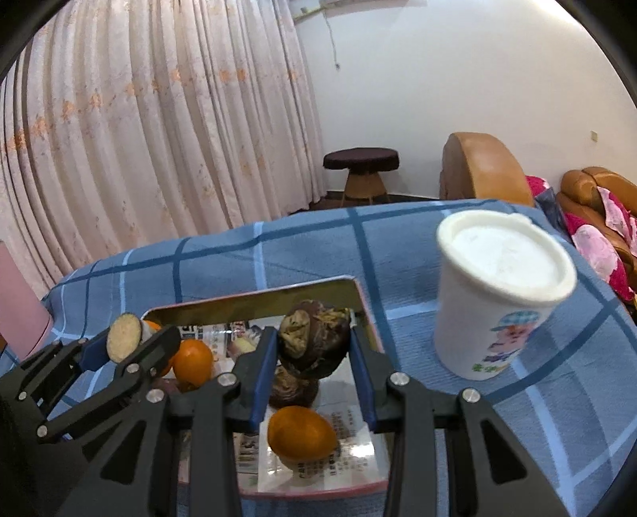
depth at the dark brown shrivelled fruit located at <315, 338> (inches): 4.2
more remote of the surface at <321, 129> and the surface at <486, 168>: surface at <321, 129>
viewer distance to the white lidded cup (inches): 3.5
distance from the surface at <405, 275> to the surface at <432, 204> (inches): 3.9
